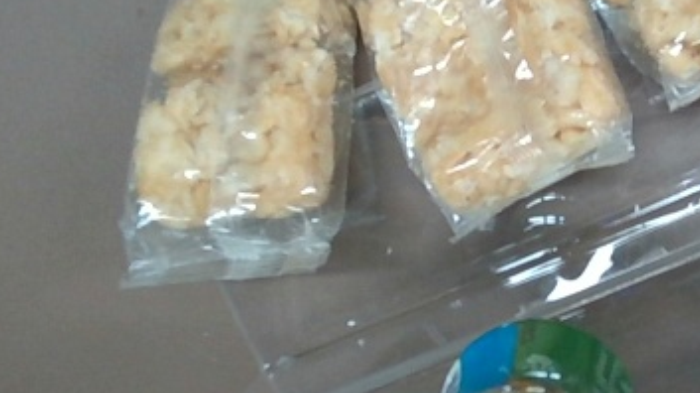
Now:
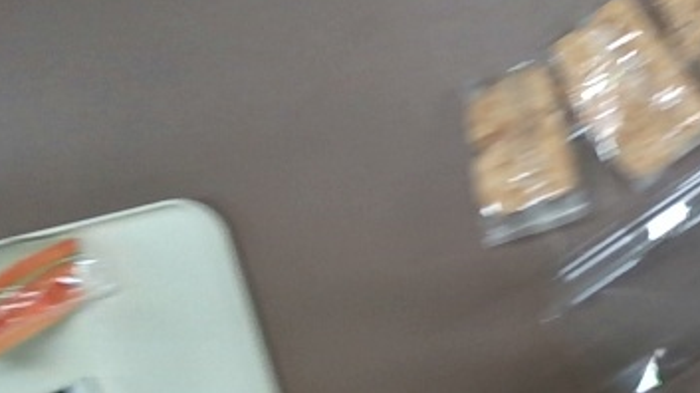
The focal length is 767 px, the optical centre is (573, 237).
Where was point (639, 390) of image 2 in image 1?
out of view
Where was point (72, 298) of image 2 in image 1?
out of view
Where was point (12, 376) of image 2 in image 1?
out of view
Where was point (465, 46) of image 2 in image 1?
out of view
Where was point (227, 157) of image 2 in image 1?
out of view
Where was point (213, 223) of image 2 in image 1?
out of view
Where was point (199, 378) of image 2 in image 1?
out of view
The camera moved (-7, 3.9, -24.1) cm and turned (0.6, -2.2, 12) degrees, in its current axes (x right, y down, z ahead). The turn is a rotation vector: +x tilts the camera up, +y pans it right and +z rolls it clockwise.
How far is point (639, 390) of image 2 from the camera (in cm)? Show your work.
Same point in image 1: out of view, so can't triangulate
Depth by eye ≈ 55.4 cm
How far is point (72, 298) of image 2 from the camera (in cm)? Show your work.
Same point in image 1: out of view, so can't triangulate
Depth by eye ≈ 54.6 cm
